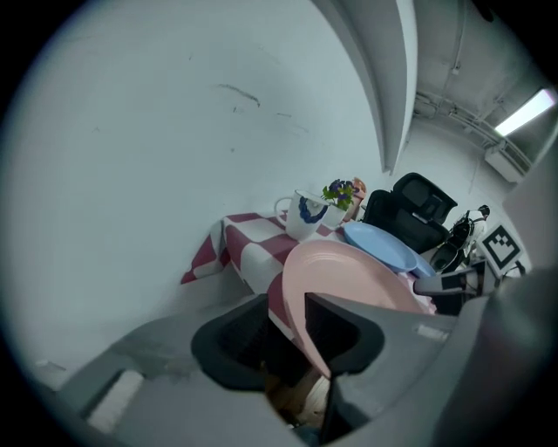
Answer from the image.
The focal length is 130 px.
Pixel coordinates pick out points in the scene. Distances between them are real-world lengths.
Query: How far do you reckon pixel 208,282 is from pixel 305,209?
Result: I'd say 11.0 in.
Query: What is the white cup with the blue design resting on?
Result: The cup is on the red and white checkered cloth.
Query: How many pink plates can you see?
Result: One
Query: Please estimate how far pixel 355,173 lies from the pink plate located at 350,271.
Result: Best guess: 30.3 in.
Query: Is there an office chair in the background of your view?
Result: Yes, a black one
